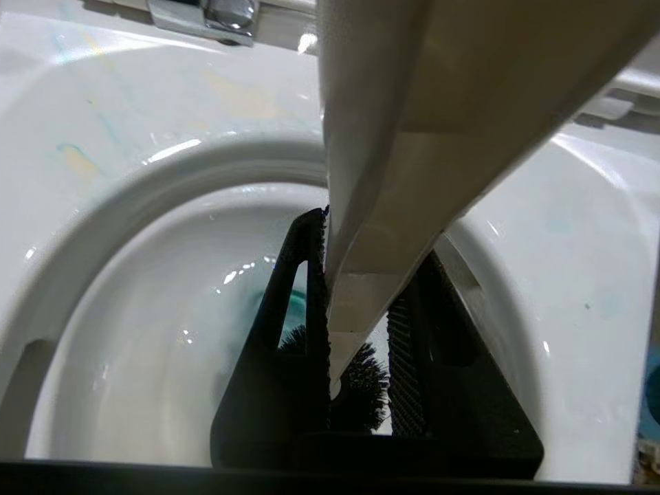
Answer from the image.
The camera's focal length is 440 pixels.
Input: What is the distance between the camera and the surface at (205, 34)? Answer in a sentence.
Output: In camera coordinates, the surface at (205, 34) has a depth of 24.5 centimeters.
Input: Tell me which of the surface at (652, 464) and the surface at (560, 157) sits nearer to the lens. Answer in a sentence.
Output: For the surface at (652, 464) versus the surface at (560, 157), closer to the camera is the surface at (560, 157).
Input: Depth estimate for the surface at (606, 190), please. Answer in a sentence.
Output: The camera is separated from the surface at (606, 190) by 26.3 centimeters.
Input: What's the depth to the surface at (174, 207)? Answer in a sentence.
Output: The surface at (174, 207) sits 27.8 centimeters from the camera.
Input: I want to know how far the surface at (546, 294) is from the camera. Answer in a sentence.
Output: Along the camera's viewing axis, the surface at (546, 294) is 24.7 centimeters out.
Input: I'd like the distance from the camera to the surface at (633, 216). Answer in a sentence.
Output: The surface at (633, 216) sits 26.2 centimeters from the camera.
